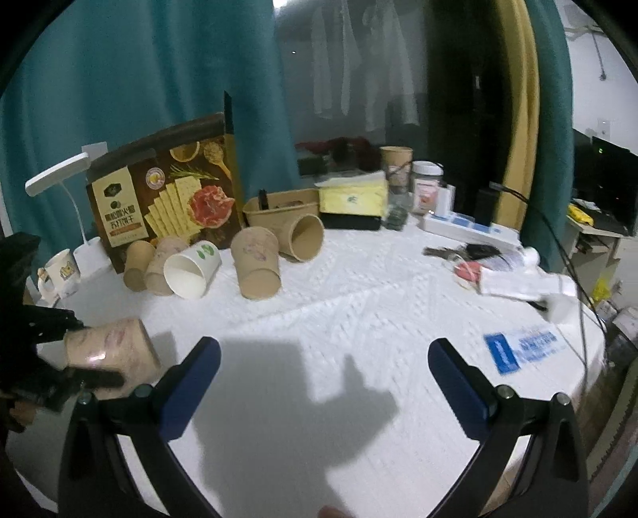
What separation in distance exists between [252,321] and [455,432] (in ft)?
0.820

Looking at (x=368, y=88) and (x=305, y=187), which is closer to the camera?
(x=305, y=187)

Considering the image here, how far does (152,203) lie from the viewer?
0.367 metres

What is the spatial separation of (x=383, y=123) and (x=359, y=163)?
300mm

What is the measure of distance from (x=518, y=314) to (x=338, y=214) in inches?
13.77

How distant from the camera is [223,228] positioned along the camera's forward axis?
43.2 centimetres

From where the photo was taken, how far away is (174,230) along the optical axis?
1.331ft

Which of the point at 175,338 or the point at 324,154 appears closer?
the point at 175,338

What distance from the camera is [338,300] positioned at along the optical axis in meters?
0.304

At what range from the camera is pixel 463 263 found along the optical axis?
1.029ft

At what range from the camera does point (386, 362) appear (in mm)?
220

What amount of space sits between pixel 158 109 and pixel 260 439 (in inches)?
24.32

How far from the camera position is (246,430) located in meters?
0.168

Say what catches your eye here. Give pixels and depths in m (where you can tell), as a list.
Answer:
- cracker box (168, 195): 0.370 m
- pig cup (110, 347)

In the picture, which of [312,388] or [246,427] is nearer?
[246,427]

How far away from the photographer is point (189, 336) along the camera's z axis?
0.264 meters

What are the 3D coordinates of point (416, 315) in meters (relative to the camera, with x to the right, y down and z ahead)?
(0.109, 0.057, 0.266)

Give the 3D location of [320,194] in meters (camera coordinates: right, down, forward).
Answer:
(-0.003, -0.133, 0.438)
